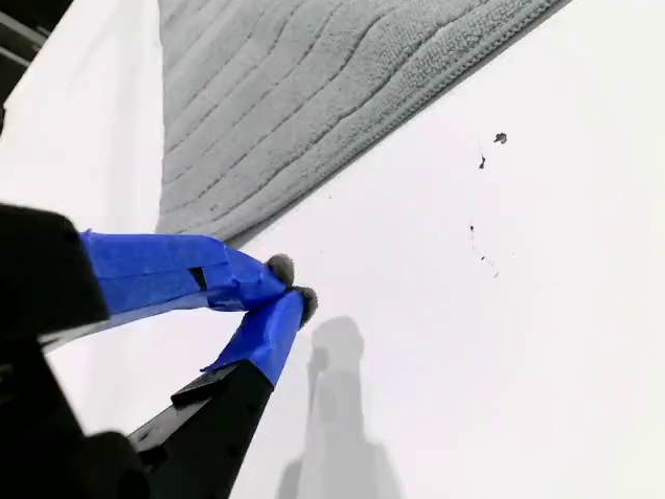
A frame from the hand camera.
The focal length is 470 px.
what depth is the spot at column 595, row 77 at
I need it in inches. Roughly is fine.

That's 5 inches.

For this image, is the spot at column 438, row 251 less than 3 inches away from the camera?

No.

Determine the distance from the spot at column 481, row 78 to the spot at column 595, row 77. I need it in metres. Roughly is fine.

Somewhere around 0.03 metres.

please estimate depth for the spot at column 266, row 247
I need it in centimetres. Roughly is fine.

The camera is 20 centimetres from the spot at column 266, row 247.

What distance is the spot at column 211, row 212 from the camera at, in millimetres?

The spot at column 211, row 212 sits about 231 millimetres away.

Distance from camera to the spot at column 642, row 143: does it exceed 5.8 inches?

No.

